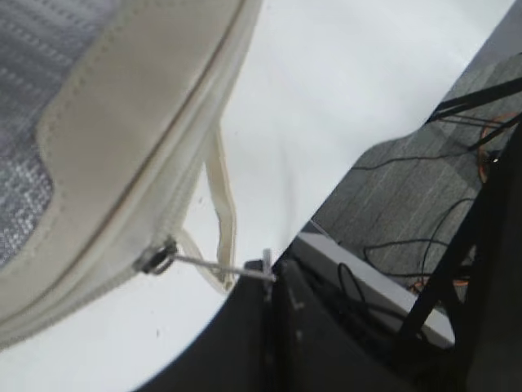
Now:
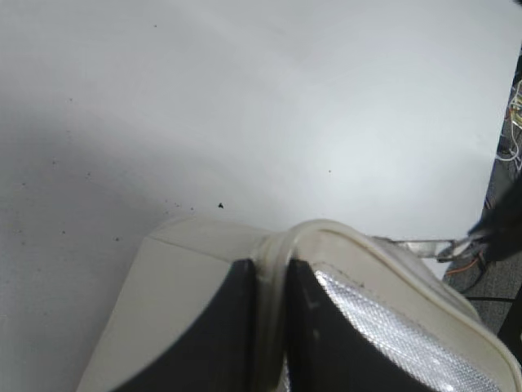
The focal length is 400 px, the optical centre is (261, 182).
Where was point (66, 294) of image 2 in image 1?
out of view
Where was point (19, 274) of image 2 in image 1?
out of view
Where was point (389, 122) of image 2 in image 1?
out of view
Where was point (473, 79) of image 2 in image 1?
out of view
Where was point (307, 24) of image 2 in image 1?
out of view
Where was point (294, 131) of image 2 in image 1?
out of view
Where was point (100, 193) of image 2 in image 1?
out of view
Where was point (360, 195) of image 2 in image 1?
[289, 29]
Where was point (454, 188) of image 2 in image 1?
[405, 70]
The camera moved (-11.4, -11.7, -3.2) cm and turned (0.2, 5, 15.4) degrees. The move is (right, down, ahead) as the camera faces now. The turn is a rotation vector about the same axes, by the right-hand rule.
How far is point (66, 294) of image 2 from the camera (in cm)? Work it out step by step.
Same point in image 1: out of view, so can't triangulate
Estimated depth ≈ 23.4 cm
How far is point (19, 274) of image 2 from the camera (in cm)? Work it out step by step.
Same point in image 1: out of view, so can't triangulate
Estimated depth ≈ 22.6 cm
